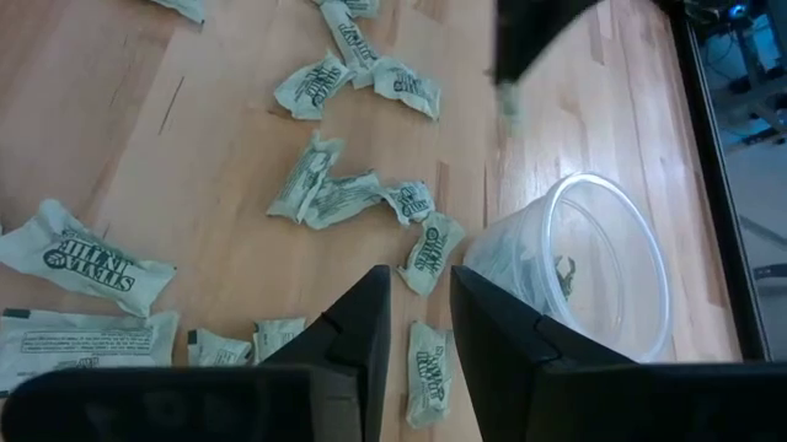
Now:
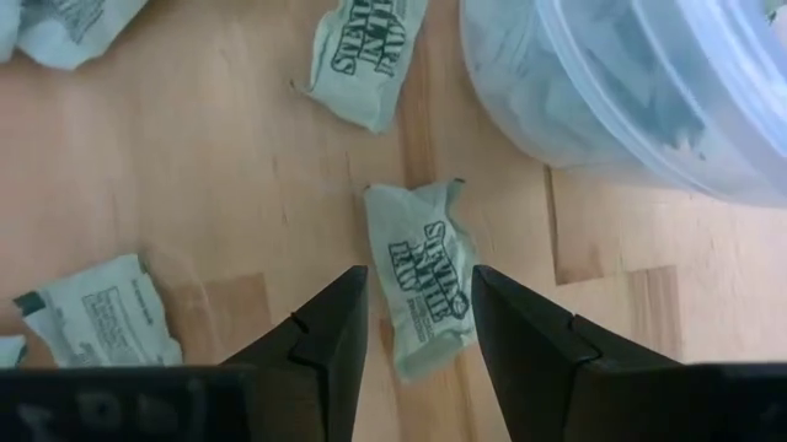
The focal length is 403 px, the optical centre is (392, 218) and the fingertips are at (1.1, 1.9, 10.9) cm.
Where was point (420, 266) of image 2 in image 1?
[429, 367]
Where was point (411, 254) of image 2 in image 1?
[427, 359]
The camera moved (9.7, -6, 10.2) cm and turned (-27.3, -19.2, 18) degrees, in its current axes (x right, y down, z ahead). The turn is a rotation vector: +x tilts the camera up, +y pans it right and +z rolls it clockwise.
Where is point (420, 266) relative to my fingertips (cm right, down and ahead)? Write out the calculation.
In image 1: (429, 367)
Lens distortion: small
Corrected for the turn = (429, 367) rotated by (27.3, 19.2, -18) degrees = (587, 132)
Disparity in x = 587 - 420 = 167 px
Pixels from centre = 587 - 392 = 195 px
Depth = (focal length * move right - pixels from centre * move ahead) / disparity = (403 * 9.7 - 195 * 10.2) / 167 = (3909.1 - 1989) / 167 = 1920.1 / 167 = 11.5 cm
Right of the camera = (x - centre x) * depth / focal length = (420 - 392) * 11.5 / 403 = 0.8 cm
Down from the camera = (y - centre y) * depth / focal length = (266 - 218) * 11.5 / 403 = 1.4 cm
From the fingertips = (right, down, depth) - fingertips = (0.8, 1.4, 11.5) - (1.1, 1.9, 10.9) = (-0.3, -0.5, 0.6) cm
Between the fingers? maybe
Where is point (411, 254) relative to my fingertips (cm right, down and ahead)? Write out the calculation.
In image 1: (427, 359)
Lens distortion: small
Corrected for the turn = (427, 359) rotated by (27.3, 19.2, -18) degrees = (583, 125)
Disparity in x = 583 - 411 = 172 px
Pixels from centre = 583 - 392 = 191 px
Depth = (focal length * move right - pixels from centre * move ahead) / disparity = (403 * 9.7 - 191 * 10.2) / 172 = (3909.1 - 1948.2) / 172 = 1960.9 / 172 = 11.4 cm
Right of the camera = (x - centre x) * depth / focal length = (411 - 392) * 11.4 / 403 = 0.5 cm
Down from the camera = (y - centre y) * depth / focal length = (254 - 218) * 11.4 / 403 = 1.0 cm
From the fingertips = (right, down, depth) - fingertips = (0.5, 1.0, 11.4) - (1.1, 1.9, 10.9) = (-0.6, -0.9, 0.5) cm
Between the fingers? maybe
